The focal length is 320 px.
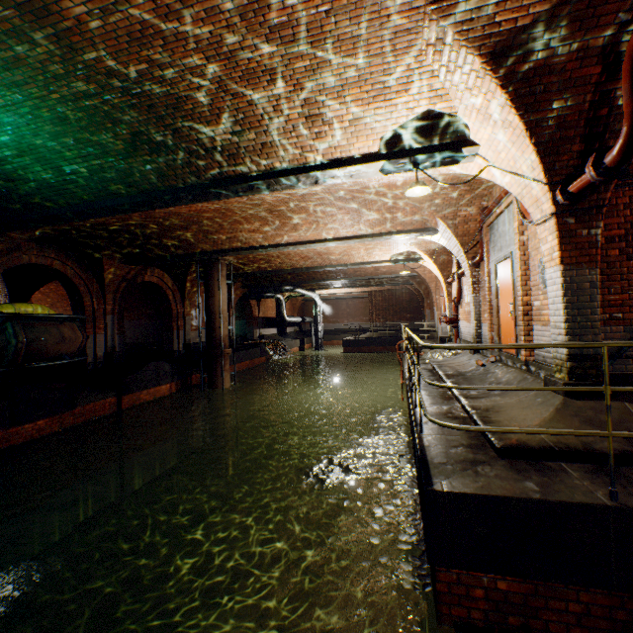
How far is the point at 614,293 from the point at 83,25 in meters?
7.27

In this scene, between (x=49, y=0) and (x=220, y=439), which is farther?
(x=220, y=439)

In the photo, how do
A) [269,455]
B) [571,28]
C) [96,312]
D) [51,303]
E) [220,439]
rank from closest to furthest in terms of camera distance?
[571,28], [96,312], [220,439], [269,455], [51,303]

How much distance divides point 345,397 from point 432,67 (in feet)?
82.8

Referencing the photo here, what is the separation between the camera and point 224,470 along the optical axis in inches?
553

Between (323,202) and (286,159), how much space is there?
2906 mm

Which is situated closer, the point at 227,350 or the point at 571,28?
the point at 571,28

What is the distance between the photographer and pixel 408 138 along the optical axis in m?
5.11

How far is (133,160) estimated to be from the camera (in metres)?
5.68

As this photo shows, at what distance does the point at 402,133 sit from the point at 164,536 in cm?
1282

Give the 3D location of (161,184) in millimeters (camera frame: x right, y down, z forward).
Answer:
(-3093, -2638, 6324)

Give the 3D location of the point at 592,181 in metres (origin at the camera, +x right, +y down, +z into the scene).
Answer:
(3.21, -1.57, 3.67)

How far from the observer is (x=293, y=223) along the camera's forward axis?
9797 mm

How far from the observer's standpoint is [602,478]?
3.00m

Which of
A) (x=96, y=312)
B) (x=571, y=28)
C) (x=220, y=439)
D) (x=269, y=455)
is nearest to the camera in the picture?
(x=571, y=28)

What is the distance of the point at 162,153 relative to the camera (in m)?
5.50

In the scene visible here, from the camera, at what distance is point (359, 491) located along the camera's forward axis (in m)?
5.19

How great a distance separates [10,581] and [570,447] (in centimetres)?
1209

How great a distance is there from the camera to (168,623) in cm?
732

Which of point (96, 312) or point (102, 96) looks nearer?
point (102, 96)

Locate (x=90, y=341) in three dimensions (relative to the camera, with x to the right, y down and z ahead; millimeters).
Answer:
(-8993, 1004, 12594)

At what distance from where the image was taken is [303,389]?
30.1 metres

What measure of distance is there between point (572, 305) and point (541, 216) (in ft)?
4.62
